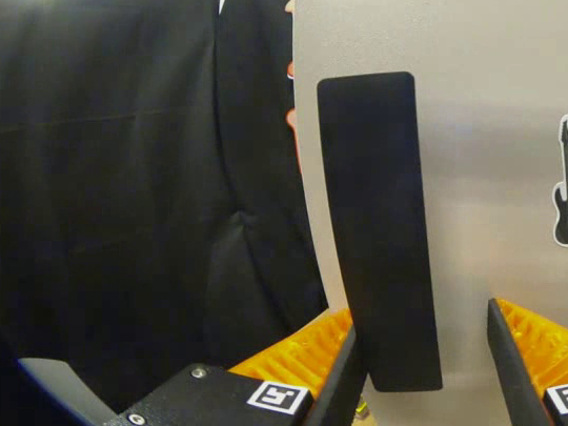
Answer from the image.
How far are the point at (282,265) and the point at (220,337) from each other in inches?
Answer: 14.1 inches
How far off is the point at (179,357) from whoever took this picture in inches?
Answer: 40.3 inches
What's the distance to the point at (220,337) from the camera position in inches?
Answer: 42.1 inches
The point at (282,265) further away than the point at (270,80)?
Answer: yes
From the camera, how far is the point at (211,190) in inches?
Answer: 42.3 inches
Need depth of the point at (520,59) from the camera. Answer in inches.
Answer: 3.9 inches
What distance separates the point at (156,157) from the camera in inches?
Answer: 38.8 inches
